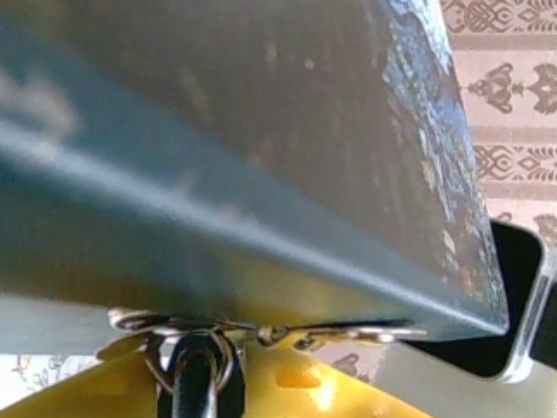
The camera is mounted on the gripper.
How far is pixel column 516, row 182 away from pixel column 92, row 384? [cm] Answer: approximately 63.0 centimeters
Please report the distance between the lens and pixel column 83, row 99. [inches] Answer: approximately 1.4 inches
